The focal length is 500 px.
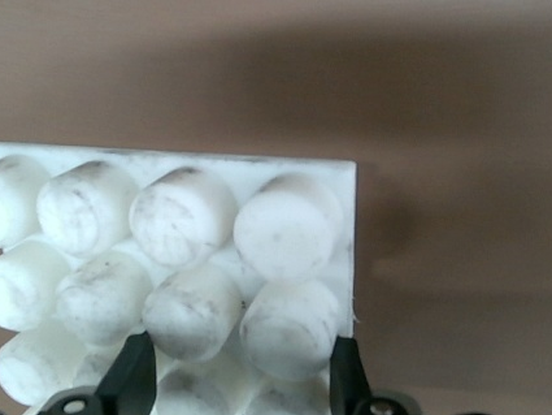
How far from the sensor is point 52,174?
0.551ft

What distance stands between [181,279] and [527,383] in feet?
0.360

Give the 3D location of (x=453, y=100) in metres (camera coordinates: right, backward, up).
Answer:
(0.047, -0.132, 0.028)

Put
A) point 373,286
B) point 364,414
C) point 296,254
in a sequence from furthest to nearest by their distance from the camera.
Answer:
point 373,286, point 296,254, point 364,414

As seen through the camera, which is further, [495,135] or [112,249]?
[112,249]

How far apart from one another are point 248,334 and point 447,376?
0.067 metres

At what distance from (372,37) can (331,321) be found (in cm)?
7.9

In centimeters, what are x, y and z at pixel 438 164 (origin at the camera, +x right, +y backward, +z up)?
(4.5, -14.0, 1.2)

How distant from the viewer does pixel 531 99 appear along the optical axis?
126 millimetres

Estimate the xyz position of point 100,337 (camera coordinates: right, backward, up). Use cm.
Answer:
(-5.5, -16.0, -4.1)

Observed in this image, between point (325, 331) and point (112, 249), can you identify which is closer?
point (325, 331)

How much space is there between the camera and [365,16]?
0.422ft

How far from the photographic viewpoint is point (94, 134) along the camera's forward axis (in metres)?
0.168

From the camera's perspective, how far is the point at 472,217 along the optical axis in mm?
142

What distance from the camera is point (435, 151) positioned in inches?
5.44

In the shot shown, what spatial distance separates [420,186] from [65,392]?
4.27 inches

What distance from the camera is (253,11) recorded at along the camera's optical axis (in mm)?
136

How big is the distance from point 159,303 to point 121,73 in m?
0.072

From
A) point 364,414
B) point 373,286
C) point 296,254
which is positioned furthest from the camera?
point 373,286

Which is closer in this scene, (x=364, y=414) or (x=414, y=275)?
(x=364, y=414)

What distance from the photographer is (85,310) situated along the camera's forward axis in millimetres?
157

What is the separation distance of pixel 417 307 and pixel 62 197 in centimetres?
11.3

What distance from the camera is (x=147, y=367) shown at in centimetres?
15.1
